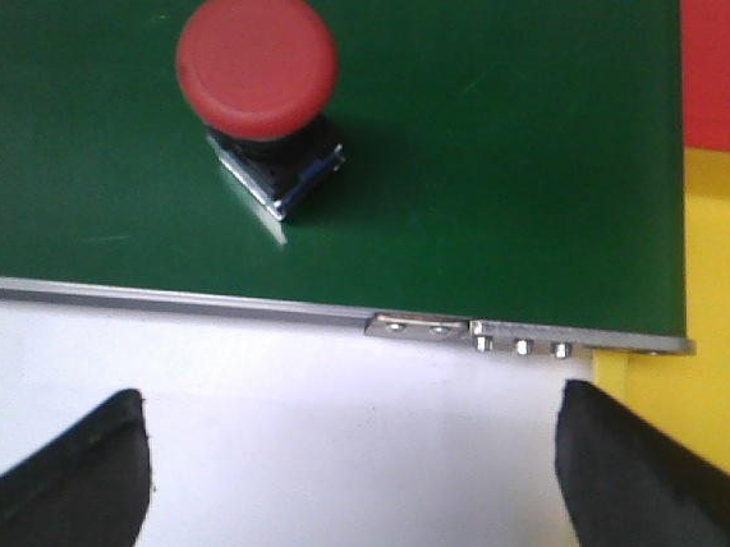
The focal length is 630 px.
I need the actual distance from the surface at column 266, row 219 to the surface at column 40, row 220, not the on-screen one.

8 cm

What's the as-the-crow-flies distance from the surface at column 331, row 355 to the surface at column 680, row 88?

17 cm

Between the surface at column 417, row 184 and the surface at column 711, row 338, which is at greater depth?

The surface at column 711, row 338

